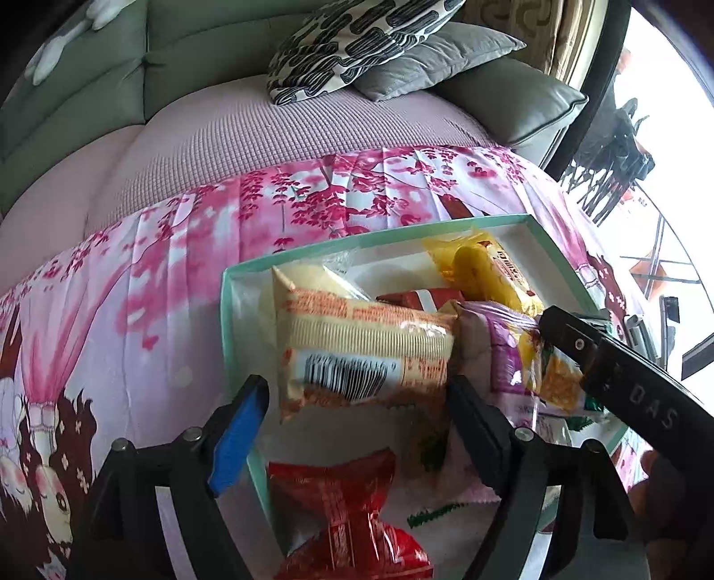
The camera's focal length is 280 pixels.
<question>How far does the red twist-ended packet @ (339, 513) lie from the point of view of this shot (m)?</question>
<answer>0.088 m</answer>
<question>Check which of the pink printed sheet @ (156, 286) and the spot at pixel (353, 534) is farther from the camera.</question>
<answer>the pink printed sheet @ (156, 286)</answer>
<question>Range to the barcode @ (350, 378) (m)?</question>
<answer>0.104 m</answer>
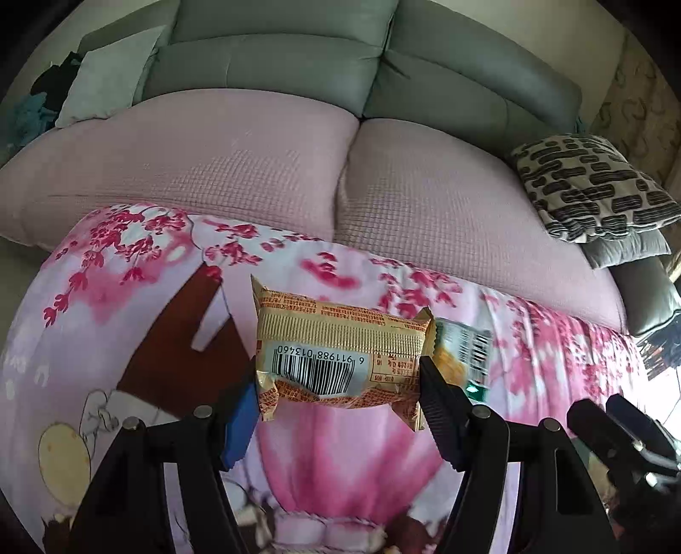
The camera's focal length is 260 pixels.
<question>How far does the orange snack pack @ (341, 354) lie from the point of view of this shot (m)?</question>
<answer>0.097 m</answer>
<question>Check which of the spot at pixel (347, 131) and the green pack @ (464, 354) is farther from the camera.</question>
<answer>the spot at pixel (347, 131)</answer>
<question>Range to the floral cloth @ (128, 307) (m)?</question>
<answer>0.146 m</answer>
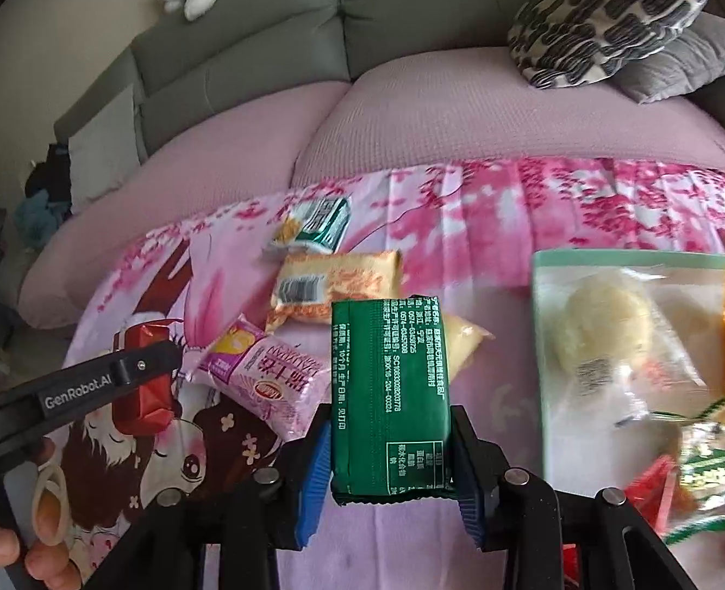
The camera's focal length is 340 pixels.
<question>How far does the orange-patterned packet @ (335, 283) lie from the point of view of this shot (m)?</question>
<answer>0.214 m</answer>
<question>Check which of the green snack packet @ (389, 393) and the spot at pixel (332, 51) is farther from the camera.</question>
<answer>the spot at pixel (332, 51)</answer>
<question>Range to the spot at pixel (238, 375) (m)?</question>
<answer>0.190 m</answer>
